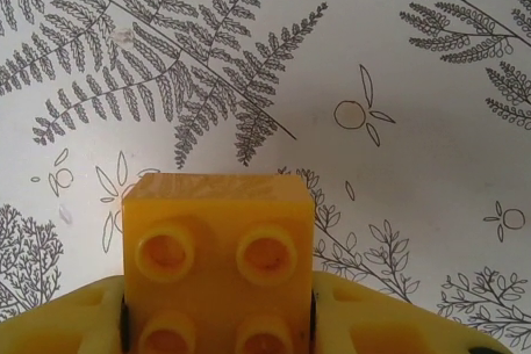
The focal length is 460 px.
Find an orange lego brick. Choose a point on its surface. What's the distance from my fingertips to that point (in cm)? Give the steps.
Where the fingertips would meet: pixel (217, 298), depth ≈ 9.3 cm
Orange lego brick: pixel (216, 245), depth ≈ 8.0 cm
Forward = object depth - fingertip depth = 8.0 - 9.3 = -1.3 cm
Right of the fingertips ≈ 0.0 cm
Down from the fingertips ≈ -1.5 cm
Distance = sqrt(forward^2 + right^2 + down^2) = sqrt((-1.3)^2 + 0.0^2 + (-1.5)^2) = 2.0 cm
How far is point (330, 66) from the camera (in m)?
0.124
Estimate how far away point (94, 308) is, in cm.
7.6
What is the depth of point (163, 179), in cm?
9.2
